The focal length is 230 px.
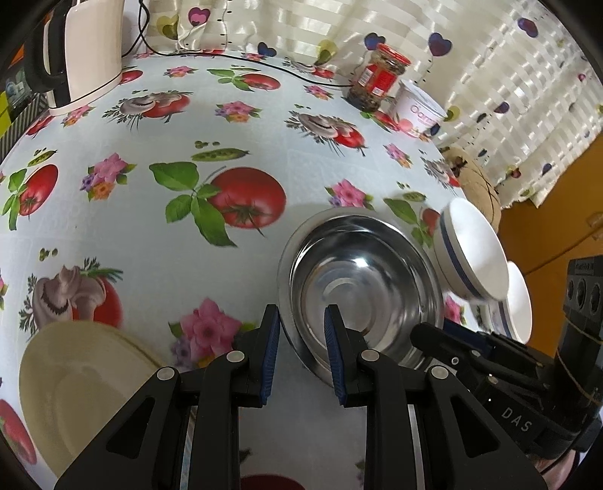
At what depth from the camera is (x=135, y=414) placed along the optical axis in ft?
0.143

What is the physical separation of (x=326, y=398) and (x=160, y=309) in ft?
0.425

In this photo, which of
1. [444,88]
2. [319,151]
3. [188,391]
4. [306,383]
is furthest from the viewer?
[444,88]

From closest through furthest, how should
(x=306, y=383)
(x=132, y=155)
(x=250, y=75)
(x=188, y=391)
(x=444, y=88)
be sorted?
(x=188, y=391) → (x=306, y=383) → (x=132, y=155) → (x=250, y=75) → (x=444, y=88)

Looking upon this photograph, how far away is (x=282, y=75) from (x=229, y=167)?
275mm

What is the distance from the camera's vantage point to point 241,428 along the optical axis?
0.379 ft

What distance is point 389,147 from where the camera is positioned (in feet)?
1.047

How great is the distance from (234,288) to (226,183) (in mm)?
93

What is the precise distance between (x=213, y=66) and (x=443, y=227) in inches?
16.63

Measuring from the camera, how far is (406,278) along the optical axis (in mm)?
171

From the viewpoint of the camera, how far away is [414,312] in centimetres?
16.1

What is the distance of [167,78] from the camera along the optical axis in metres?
0.237

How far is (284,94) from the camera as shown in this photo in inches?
11.56

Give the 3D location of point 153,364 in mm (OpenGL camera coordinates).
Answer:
(-74, -56, -90)

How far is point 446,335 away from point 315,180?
0.181 m

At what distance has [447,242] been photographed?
164 millimetres

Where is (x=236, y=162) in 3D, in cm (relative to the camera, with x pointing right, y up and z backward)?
(-6.0, 8.6, -20.2)

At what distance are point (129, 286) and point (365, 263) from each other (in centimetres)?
17.6

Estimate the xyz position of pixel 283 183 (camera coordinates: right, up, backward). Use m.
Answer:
(-0.015, 0.065, -0.209)

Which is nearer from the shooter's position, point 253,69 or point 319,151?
point 319,151

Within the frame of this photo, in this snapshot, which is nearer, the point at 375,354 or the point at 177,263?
the point at 375,354

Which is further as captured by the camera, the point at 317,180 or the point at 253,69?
the point at 253,69

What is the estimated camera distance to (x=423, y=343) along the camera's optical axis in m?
0.128
